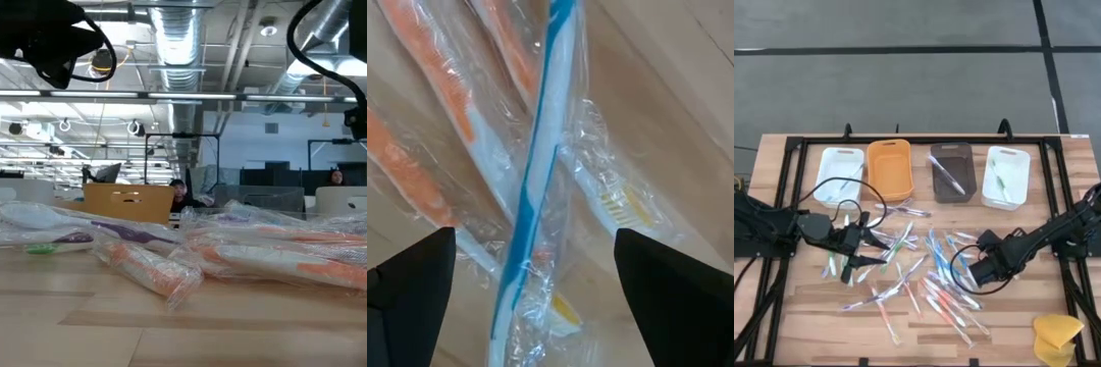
Looking down the gripper's axis, the fingertips are behind the blue toothbrush near <534, 162> by one centimetre.
